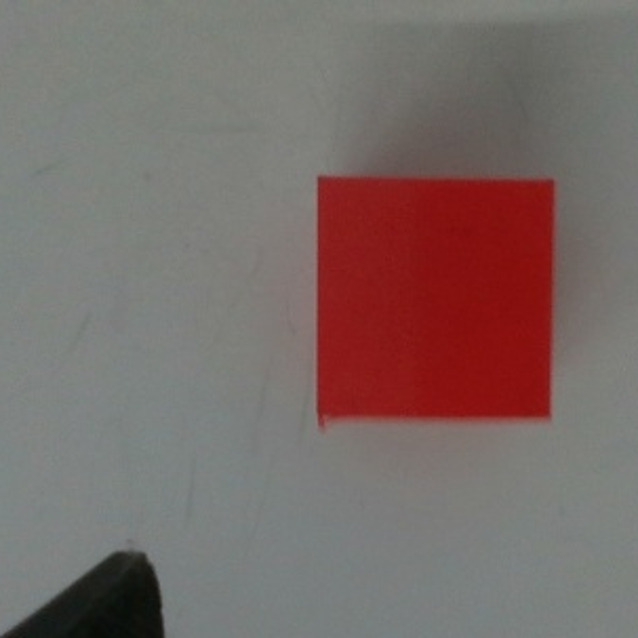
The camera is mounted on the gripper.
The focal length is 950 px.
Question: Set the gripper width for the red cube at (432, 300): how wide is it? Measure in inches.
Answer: 1.9in.

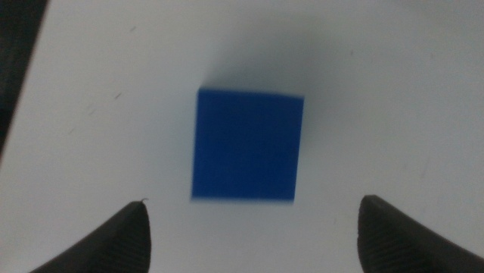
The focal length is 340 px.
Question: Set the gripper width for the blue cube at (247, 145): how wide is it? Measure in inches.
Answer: 1.9in.

